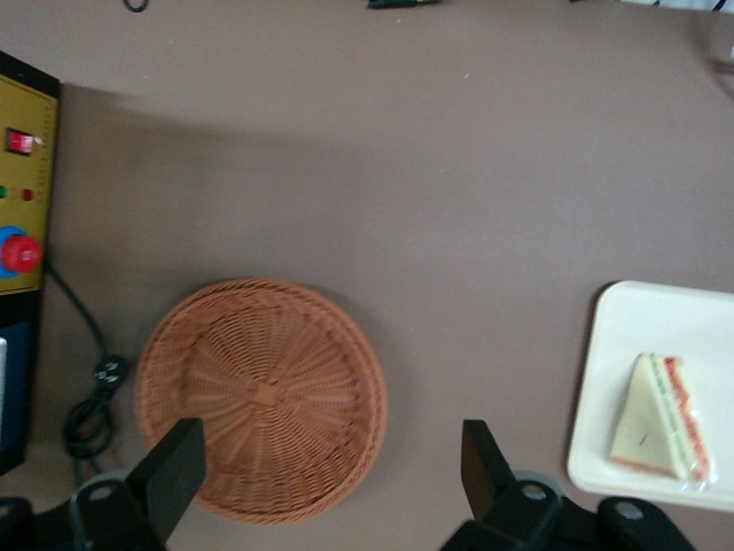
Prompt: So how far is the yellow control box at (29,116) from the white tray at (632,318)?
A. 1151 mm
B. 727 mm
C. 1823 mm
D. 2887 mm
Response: B

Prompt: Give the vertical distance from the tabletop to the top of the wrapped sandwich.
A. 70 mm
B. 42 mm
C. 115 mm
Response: A

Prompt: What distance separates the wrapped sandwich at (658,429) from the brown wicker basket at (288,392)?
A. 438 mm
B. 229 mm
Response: A

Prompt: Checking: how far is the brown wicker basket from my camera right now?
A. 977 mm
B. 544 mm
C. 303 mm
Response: B

